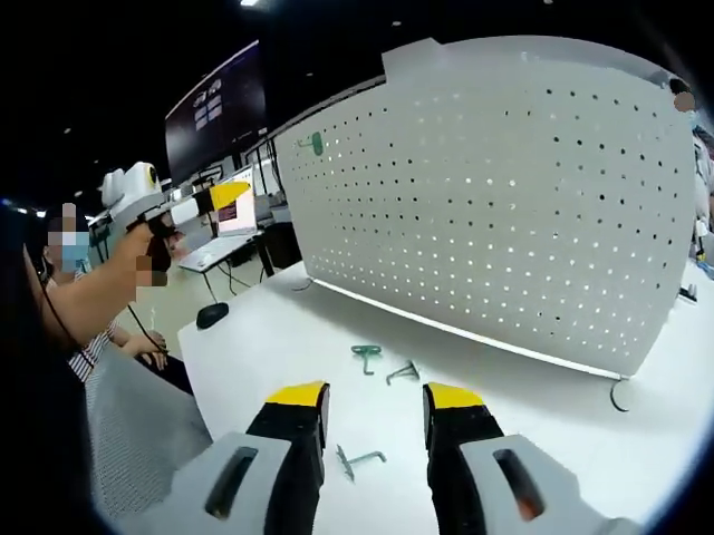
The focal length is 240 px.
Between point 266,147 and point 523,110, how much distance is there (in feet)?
19.864

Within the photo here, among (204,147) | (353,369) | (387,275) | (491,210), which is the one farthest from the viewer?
(204,147)

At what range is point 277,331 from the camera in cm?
42.3

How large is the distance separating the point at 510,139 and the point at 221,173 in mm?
5790

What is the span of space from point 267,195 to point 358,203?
4601 millimetres

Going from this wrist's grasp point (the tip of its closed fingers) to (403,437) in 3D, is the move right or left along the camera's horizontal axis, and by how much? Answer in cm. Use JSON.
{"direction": "right", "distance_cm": 2.4}

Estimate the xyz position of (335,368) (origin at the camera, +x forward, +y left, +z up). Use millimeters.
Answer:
(324, 52, -139)

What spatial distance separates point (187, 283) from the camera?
3076 mm

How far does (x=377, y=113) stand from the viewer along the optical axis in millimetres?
267

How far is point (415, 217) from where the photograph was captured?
1.016 ft

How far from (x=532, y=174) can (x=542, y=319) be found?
0.175 metres

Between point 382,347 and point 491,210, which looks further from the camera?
point 382,347

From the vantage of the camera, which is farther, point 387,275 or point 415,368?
point 387,275

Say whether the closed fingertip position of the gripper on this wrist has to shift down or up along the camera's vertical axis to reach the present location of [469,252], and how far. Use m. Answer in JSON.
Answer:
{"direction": "up", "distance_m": 0.082}

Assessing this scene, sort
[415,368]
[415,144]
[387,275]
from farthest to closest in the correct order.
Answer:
1. [387,275]
2. [415,368]
3. [415,144]

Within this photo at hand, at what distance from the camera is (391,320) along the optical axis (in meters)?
0.407

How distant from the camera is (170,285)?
3165 millimetres

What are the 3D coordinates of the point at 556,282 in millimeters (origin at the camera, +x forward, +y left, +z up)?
(209, -211, -10)

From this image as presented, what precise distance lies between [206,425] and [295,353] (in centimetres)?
19.6

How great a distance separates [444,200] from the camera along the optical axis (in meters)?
0.269

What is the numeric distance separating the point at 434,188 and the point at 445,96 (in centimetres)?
11.8

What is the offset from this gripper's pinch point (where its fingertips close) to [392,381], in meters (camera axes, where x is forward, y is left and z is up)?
(0.160, -0.016, -0.087)

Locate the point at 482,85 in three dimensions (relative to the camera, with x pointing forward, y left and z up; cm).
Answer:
(16.7, -11.7, 19.8)

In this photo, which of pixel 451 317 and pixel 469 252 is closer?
pixel 469 252

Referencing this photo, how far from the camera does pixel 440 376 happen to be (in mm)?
282

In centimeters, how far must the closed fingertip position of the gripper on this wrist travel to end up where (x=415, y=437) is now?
15.2

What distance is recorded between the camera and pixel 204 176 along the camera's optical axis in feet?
14.272
